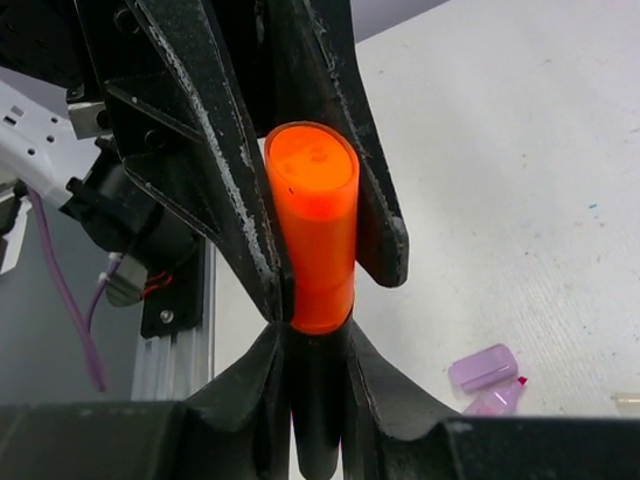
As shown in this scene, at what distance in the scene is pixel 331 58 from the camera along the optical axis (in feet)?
0.29

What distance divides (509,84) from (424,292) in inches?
9.44

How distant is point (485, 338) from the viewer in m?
0.34

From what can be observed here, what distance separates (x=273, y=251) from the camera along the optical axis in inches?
2.96

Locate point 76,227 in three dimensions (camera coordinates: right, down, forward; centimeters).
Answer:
(-33.7, -1.8, 63.2)

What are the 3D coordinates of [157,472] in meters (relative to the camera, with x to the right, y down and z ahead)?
(-0.011, 0.016, 0.031)

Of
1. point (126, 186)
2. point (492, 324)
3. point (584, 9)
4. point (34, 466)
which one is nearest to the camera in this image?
point (34, 466)

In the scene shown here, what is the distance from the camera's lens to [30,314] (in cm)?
56.7

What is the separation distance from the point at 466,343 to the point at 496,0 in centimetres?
42.2

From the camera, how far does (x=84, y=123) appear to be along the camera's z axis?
0.13m

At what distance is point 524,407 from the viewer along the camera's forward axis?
0.993ft

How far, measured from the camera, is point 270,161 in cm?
7.5

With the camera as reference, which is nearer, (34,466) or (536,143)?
(34,466)

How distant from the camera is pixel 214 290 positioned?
0.47m

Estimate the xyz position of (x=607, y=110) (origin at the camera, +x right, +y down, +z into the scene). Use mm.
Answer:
(252, -113, 400)

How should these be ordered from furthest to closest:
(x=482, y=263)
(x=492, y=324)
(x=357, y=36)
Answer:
(x=357, y=36) → (x=482, y=263) → (x=492, y=324)

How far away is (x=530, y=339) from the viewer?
0.33 m

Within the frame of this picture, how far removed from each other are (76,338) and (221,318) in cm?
19.4

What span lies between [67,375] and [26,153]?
25.5 centimetres

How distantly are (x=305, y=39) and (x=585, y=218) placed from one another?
1.113 ft

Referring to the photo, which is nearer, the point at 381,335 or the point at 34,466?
the point at 34,466

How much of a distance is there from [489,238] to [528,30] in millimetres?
263

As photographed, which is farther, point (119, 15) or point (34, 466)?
point (119, 15)
